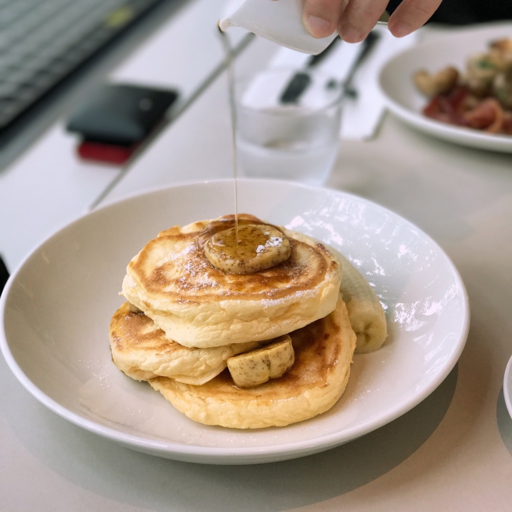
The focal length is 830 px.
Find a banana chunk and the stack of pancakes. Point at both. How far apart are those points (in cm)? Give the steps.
Banana chunk: pixel (363, 309), depth ≈ 45.0 cm
Stack of pancakes: pixel (230, 325), depth ≈ 41.0 cm
Difference in the image plane ≈ 7.1 cm
Depth difference = 45.0 - 41.0 = 4.0 cm
Distance = √(difference in the image plane² + depth difference²) = √(7.1² + 4.0²) = 8.1 cm
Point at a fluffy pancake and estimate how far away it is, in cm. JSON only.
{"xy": [228, 295], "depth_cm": 41.1}
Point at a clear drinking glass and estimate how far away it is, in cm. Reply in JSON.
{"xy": [288, 124], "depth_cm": 63.5}
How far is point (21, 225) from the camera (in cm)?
73.0
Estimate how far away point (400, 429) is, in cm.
42.3
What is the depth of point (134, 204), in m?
0.534
